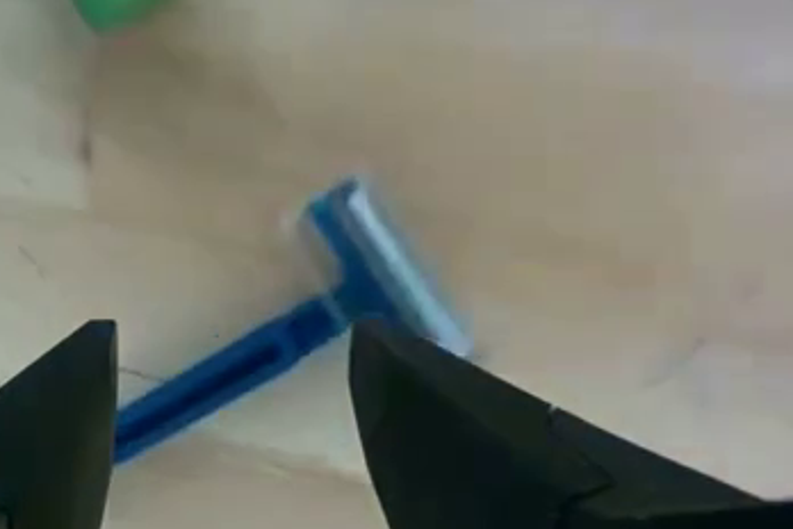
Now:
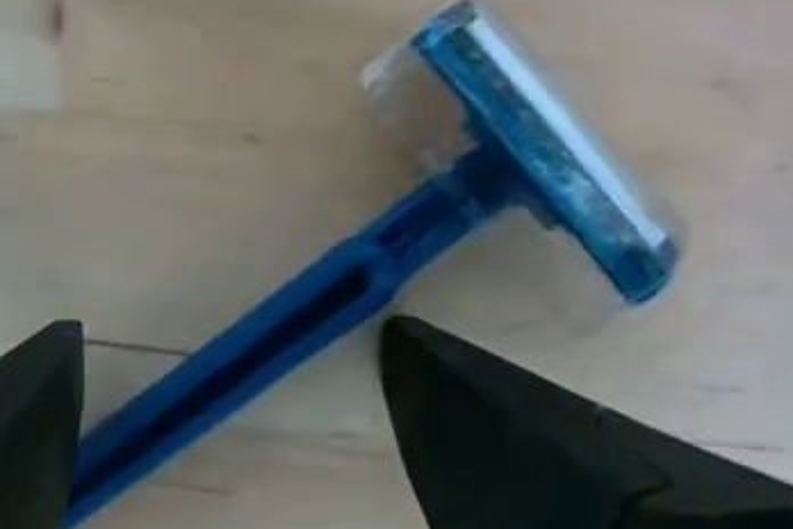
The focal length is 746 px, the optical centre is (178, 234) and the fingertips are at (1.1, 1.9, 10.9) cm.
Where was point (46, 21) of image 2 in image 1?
[79, 151]
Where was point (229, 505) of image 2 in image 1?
[197, 494]
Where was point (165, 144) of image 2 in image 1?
[153, 243]
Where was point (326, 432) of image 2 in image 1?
[264, 447]
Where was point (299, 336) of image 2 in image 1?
[234, 381]
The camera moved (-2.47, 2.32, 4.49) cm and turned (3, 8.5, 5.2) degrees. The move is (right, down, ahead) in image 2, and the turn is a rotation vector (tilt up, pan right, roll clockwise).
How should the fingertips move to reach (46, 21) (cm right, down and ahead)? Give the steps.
Same point in image 1: (79, 151)
Lens distortion: small
Without the rotation = (79, 151) rotated by (-3, -8.5, -5.2) degrees = (-42, 203)
Shift in y = 203 - 21 = 182 px
Pixels from centre = 203 - 234 = -31 px
Depth = (focal length * move down - pixels from centre * move ahead) / shift = (746 * 2.32 - (-31) * 4.49) / 182 = (1730.72 - (-139.19)) / 182 = 1869.91 / 182 = 10.3 cm
Right of the camera = (x - centre x) * depth / focal length = (46 - 178) * 10.3 / 746 = -1.8 cm
Down from the camera = (y - centre y) * depth / focal length = (21 - 234) * 10.3 / 746 = -2.9 cm
Offset = (right, down, depth) - fingertips = (-1.8, -2.9, 10.3) - (1.1, 1.9, 10.9) = (-2.9, -4.8, -0.6) cm
Would closing now pinch that exact spot? no
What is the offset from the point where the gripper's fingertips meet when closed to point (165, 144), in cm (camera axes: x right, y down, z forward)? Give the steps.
Same point in image 1: (153, 243)
Lens distortion: small
Without the rotation = (153, 243) rotated by (-3, -8.5, -5.2) degrees = (44, 290)
Shift in y = 290 - 144 = 146 px
Pixels from centre = 290 - 234 = 56 px
Depth = (focal length * move down - pixels from centre * move ahead) / shift = (746 * 2.32 - 56 * 4.49) / 146 = (1730.72 - 251.44) / 146 = 1479.28 / 146 = 10.1 cm
Right of the camera = (x - centre x) * depth / focal length = (165 - 178) * 10.1 / 746 = -0.2 cm
Down from the camera = (y - centre y) * depth / focal length = (144 - 234) * 10.1 / 746 = -1.2 cm
Offset = (right, down, depth) - fingertips = (-0.2, -1.2, 10.1) - (1.1, 1.9, 10.9) = (-1.3, -3.1, -0.8) cm
Would closing now pinch that exact spot? no
